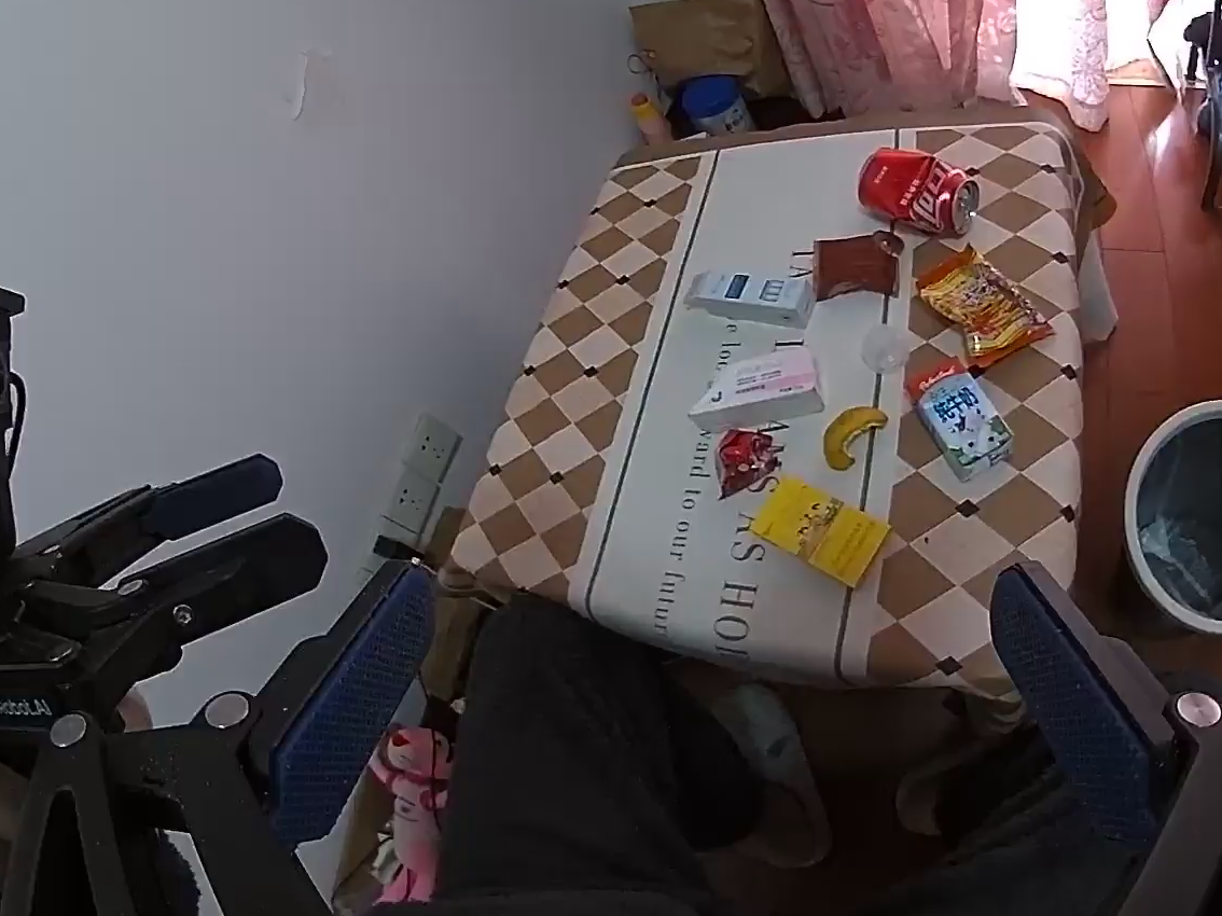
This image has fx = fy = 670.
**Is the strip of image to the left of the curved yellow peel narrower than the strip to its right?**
no

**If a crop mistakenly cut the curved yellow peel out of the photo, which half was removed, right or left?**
right

